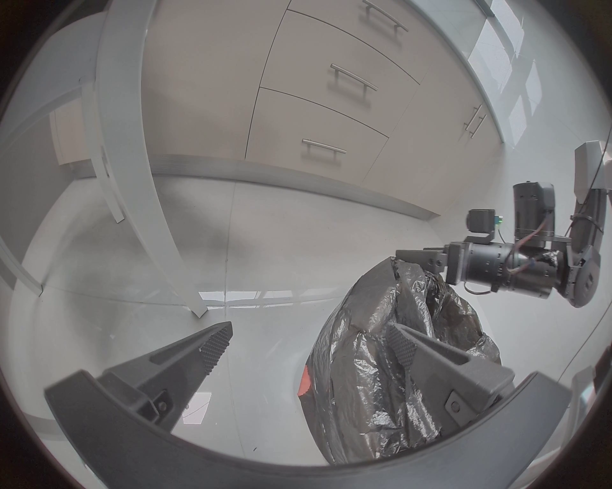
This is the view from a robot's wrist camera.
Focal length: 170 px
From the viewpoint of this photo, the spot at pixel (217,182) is 53.6 centimetres away.
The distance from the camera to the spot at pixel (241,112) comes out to 35.2 centimetres.
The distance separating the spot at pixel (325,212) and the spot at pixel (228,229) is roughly 37.1 centimetres.
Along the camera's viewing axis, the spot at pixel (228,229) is 42.4 centimetres out.
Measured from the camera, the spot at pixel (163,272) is 14.2 centimetres away.
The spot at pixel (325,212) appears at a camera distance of 63.7 centimetres.
